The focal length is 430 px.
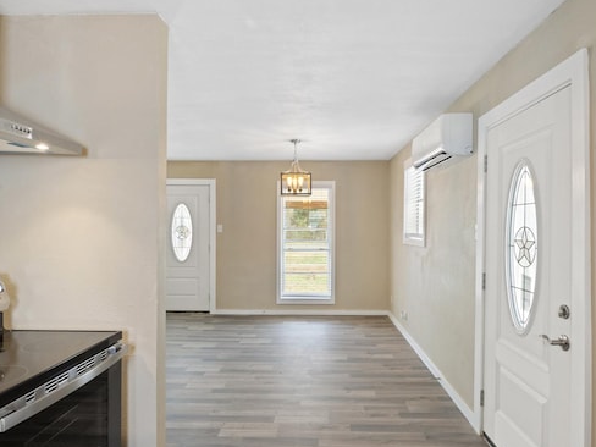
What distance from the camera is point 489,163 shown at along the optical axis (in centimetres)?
277

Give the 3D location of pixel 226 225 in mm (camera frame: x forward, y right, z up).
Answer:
(6872, -1116, -32)

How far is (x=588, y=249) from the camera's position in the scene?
172 cm

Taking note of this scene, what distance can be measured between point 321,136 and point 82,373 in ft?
12.3

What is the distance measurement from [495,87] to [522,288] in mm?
1285

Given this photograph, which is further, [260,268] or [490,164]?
[260,268]

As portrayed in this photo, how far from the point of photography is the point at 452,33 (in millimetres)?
2322

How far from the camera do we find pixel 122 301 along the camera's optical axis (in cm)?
215

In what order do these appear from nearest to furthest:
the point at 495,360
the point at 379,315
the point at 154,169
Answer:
the point at 154,169 → the point at 495,360 → the point at 379,315

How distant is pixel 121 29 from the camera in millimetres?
2183

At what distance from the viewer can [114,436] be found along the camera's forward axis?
1.98 meters

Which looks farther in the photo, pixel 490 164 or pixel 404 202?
pixel 404 202

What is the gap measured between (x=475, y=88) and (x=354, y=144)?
243 cm

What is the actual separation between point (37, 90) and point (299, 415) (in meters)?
2.65

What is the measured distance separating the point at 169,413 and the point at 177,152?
3819mm

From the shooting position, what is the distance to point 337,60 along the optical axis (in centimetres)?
270

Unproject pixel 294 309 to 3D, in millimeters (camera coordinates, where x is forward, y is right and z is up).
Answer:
(6815, -44, -1357)

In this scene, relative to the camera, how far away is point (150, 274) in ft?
7.04

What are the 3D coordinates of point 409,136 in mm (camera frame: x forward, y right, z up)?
(4934, 1275, 992)

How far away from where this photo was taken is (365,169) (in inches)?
268

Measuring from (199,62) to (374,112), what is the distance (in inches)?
68.1

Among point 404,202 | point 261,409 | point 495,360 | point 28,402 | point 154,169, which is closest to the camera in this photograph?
point 28,402

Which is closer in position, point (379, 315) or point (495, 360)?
point (495, 360)
